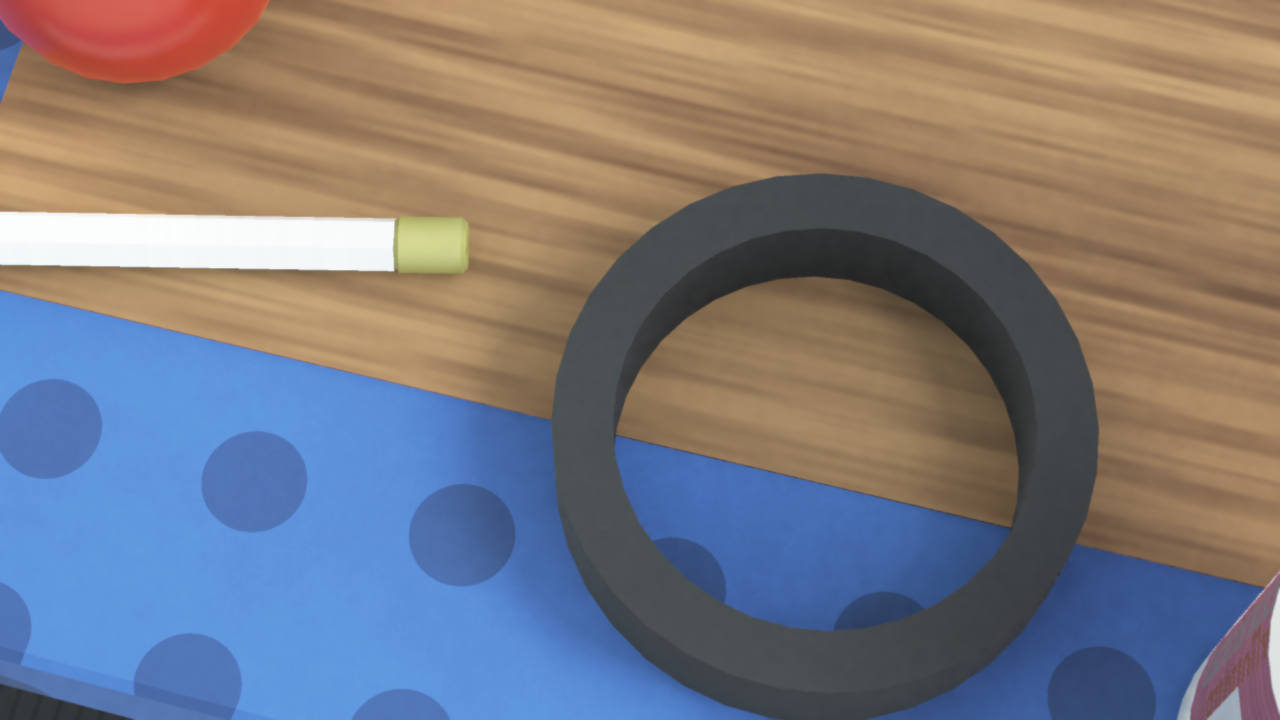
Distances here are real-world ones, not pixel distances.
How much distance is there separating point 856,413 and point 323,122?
119 mm

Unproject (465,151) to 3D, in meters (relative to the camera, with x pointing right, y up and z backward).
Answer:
(-0.034, 0.041, -0.529)

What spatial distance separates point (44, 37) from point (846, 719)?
19.3 centimetres

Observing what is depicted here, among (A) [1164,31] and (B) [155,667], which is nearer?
(B) [155,667]

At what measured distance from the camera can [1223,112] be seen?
0.534 metres

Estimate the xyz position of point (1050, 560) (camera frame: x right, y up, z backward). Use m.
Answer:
(0.072, -0.035, -0.477)

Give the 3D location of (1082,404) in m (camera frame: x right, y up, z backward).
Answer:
(0.079, -0.008, -0.487)

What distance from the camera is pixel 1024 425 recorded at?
49.9 cm

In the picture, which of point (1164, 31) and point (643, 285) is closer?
point (643, 285)

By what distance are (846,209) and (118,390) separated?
141mm

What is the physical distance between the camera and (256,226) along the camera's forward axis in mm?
513

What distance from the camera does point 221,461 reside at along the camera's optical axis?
508mm

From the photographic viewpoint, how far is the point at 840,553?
0.503 metres

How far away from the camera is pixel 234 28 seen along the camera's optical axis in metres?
0.509

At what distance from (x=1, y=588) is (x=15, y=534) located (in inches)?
0.41

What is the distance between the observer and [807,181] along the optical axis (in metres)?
0.501

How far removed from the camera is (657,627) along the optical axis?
1.549 ft

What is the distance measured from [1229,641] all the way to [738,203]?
0.119 meters

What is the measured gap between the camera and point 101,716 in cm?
136.9

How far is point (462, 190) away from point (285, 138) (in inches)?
1.44
